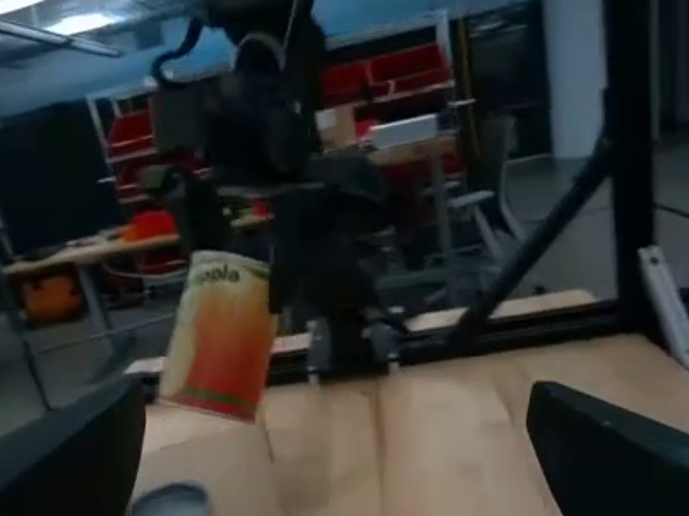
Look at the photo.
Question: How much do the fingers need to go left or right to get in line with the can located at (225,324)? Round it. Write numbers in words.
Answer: Left: six centimetres

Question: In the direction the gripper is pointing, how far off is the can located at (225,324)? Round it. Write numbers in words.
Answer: Twenty-two centimetres

